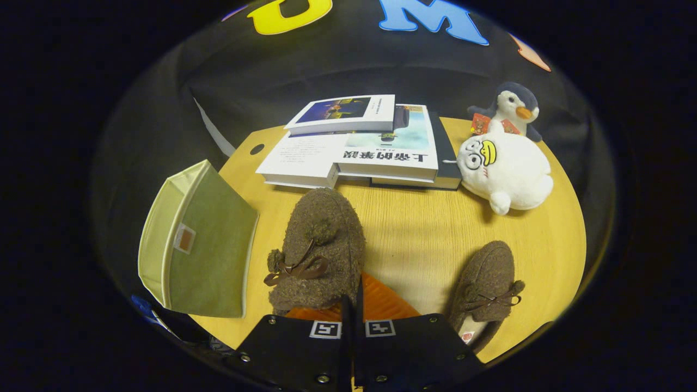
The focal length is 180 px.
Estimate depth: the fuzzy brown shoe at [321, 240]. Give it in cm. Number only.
13
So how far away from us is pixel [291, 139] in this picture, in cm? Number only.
37
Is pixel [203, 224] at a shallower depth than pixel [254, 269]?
yes
